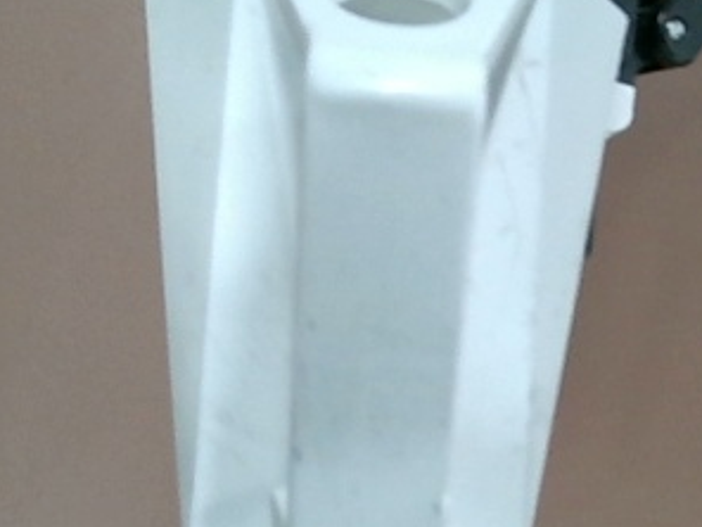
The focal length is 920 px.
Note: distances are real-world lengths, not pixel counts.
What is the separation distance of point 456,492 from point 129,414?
0.457m

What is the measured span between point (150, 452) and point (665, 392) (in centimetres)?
32.8

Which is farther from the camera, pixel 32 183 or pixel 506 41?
pixel 32 183

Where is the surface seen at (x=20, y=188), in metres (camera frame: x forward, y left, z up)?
(0.562, 0.189, 0.043)

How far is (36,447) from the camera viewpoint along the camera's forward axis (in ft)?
1.827

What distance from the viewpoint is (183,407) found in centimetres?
14.2

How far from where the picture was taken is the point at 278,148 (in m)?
0.130

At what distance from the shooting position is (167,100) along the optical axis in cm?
15.1

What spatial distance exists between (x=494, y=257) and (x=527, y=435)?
0.029 metres

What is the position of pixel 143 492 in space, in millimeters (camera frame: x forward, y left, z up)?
(560, 121, -135)

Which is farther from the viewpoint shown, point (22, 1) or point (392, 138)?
point (22, 1)

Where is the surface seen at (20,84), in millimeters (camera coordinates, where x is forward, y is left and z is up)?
(564, 190, 104)

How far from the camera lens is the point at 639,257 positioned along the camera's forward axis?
591 millimetres

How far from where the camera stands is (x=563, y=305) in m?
0.141

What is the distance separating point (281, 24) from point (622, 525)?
532 millimetres

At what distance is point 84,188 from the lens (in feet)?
1.853

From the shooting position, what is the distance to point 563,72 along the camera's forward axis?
14.0cm

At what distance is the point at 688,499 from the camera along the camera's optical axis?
23.11 inches

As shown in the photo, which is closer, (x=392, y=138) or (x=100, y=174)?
(x=392, y=138)

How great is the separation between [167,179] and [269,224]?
0.025 m

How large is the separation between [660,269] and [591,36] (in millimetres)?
475
